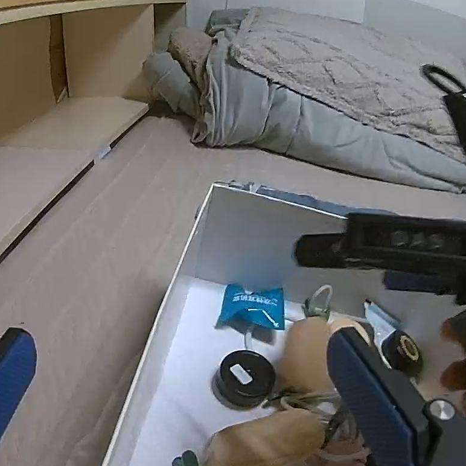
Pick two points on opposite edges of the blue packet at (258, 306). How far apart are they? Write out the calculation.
True size ≈ 6.3 cm
Edge pixels: (222, 302), (283, 309)
Size in the image = √((283 − 222)² + (309 − 302)²) = 61 px
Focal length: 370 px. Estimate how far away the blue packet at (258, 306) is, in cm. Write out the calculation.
Depth = focal length × true size ÷ size in the image = 370 × 6.3 ÷ 61 = 38.2 cm
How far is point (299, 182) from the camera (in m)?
0.654
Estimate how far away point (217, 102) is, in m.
0.699
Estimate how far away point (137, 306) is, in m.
0.387
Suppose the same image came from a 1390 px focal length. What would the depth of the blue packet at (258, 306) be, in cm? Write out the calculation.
Depth = focal length × true size ÷ size in the image = 1390 × 6.3 ÷ 61 = 143.6 cm
